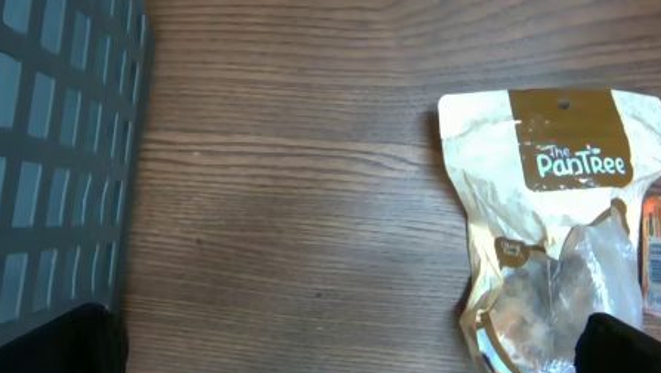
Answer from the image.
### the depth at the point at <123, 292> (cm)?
Roughly 33cm from the viewpoint.

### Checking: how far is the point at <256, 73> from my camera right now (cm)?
I'd estimate 34cm.

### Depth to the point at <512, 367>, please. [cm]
Looks like 27cm.

